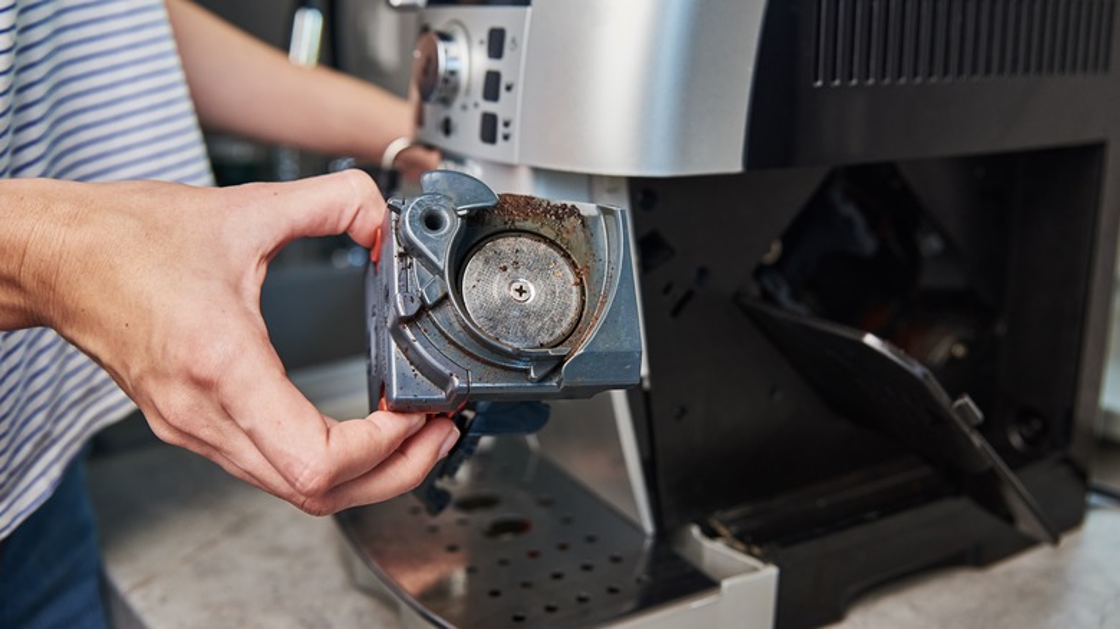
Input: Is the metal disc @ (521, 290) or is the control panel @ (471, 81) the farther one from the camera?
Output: the control panel
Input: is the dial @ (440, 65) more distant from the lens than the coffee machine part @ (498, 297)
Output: yes
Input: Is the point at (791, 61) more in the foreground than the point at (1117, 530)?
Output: yes
